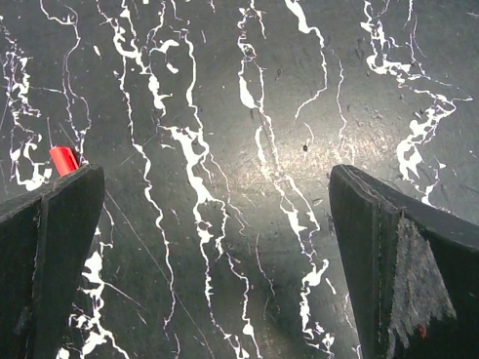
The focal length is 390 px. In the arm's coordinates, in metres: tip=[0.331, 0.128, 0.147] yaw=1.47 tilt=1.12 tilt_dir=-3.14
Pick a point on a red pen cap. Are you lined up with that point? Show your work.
Red pen cap: pixel (63, 156)
Spot straight below the gripper: (256, 193)
Error right in the picture ≈ -0.148 m
Error up in the picture ≈ 0.028 m
Picture right, in the arm's axes = (cos(yaw), sin(yaw)) = (cos(1.47), sin(1.47)) = (0.101, 0.995)
Picture up, in the arm's axes = (-sin(yaw), cos(yaw)) = (-0.995, 0.101)
Move = error right · picture right + error up · picture up = -0.148 · (0.101, 0.995) + 0.028 · (-0.995, 0.101) = (-0.043, -0.144) m
Target = tip + move = (0.331, 0.128) + (-0.043, -0.144) = (0.288, -0.016) m
Distance to move = √((-0.043)² + (-0.144)²) = 0.150 m
Lined up (within 0.02 m)? 0.150 ≥ 0.02, so no
